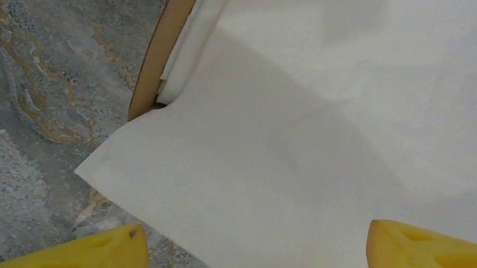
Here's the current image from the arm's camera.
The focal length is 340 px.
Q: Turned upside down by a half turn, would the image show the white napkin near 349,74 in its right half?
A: No
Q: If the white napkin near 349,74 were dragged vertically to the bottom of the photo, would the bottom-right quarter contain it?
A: Yes
